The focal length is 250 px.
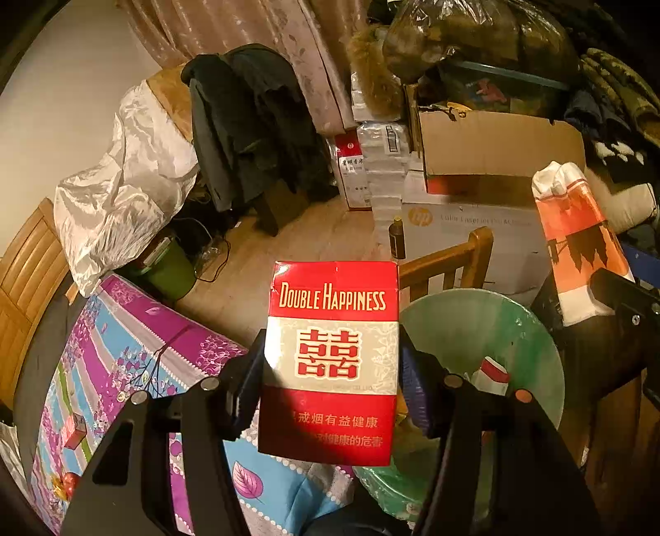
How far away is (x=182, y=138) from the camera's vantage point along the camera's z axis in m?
0.995

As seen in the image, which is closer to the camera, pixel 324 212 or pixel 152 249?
pixel 152 249

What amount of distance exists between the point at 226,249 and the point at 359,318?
4.951 feet

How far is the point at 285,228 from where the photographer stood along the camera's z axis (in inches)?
56.79

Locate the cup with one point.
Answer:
[577, 242]

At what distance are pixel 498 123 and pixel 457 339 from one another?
0.416 meters

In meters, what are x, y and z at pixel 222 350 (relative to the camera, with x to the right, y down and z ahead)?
(-0.173, 0.123, 0.355)

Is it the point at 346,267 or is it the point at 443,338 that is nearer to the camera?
the point at 346,267

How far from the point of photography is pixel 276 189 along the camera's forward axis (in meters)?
1.329

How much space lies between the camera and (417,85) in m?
0.577

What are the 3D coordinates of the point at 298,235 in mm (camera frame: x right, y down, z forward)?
(-190, -200, 1366)

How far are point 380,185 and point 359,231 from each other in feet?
1.217

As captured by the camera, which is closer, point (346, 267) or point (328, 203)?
point (346, 267)

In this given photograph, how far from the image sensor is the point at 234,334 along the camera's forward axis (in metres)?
1.028

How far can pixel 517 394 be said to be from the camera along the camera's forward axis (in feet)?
0.202

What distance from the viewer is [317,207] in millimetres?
1496

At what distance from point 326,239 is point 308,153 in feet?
1.456

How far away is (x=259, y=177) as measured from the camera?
1064 mm

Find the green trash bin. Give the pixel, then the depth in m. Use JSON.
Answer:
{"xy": [531, 343], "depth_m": 0.231}
